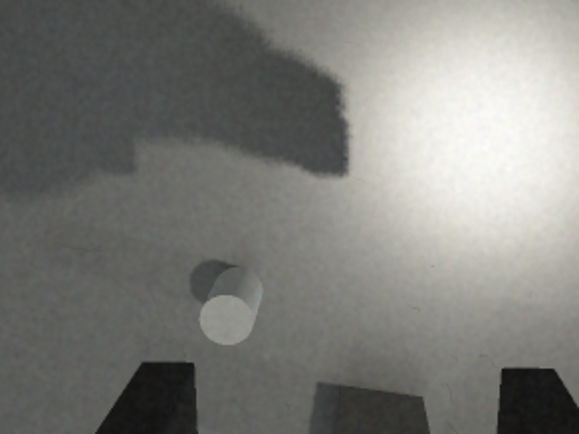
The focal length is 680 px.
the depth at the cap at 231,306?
24.0 cm.
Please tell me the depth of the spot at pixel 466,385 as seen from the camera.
27.1 cm.
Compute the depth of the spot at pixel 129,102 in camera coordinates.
24.9 cm.
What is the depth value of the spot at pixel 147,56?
24.4 cm.
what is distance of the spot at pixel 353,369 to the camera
27.3 cm.
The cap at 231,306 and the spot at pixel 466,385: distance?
10.2 cm.
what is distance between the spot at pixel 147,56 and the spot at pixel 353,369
14.2 cm.
